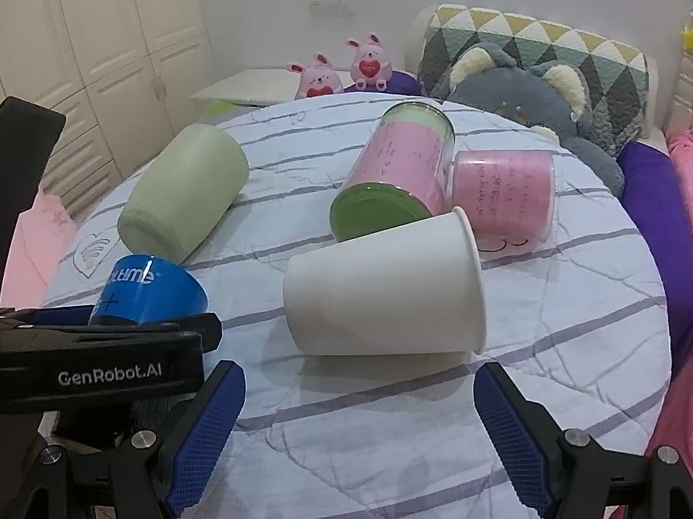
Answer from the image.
Measured from the camera, the white paper cup located at (404, 288) is 145mm away.
The actual length of the white paper cup located at (404, 288) is close to 85mm.
Measured point to point, the white paper cup located at (404, 288) and the pink cup located at (504, 189) are 115mm apart.
Width-wise, the white paper cup located at (404, 288) comes in at 55mm.
Measured from the camera, the pink cup located at (504, 189) is 210mm away.
